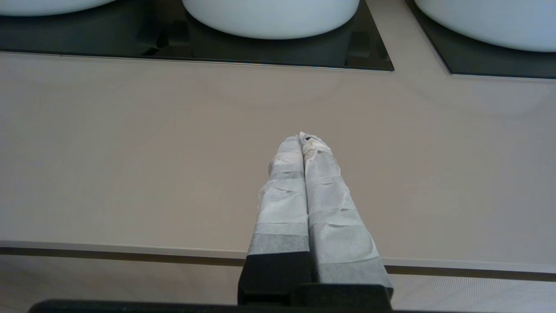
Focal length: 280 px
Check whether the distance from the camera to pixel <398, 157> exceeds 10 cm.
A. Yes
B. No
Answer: A
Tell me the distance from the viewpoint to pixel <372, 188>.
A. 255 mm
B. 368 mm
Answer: A
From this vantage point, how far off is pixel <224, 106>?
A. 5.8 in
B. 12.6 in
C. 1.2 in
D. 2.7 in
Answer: B
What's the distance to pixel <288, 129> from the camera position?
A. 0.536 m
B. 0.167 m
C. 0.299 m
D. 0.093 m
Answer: C
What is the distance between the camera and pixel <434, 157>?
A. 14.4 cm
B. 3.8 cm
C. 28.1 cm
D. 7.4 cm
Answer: C
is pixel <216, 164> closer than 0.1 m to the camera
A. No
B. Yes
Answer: A
